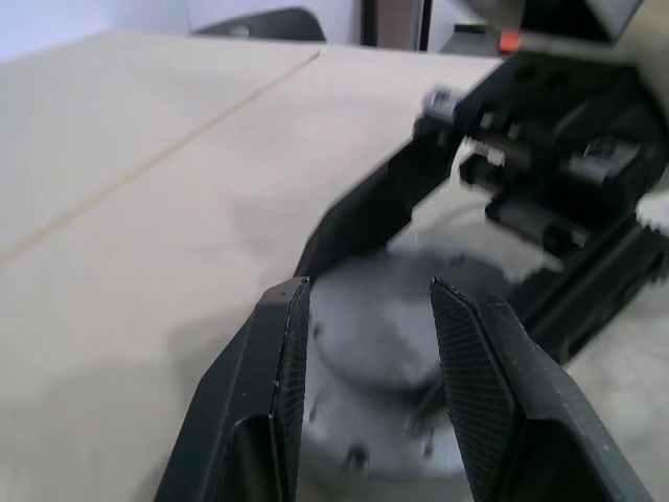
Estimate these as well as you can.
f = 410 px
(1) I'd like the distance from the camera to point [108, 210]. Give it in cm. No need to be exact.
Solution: Around 25 cm
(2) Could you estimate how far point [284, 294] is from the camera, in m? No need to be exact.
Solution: Around 0.08 m
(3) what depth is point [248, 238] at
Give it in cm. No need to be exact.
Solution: Around 23 cm
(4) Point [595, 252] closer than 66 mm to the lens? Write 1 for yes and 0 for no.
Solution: 0
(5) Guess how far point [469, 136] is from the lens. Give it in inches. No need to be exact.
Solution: Around 5 in
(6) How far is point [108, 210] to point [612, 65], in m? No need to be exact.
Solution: Around 0.26 m
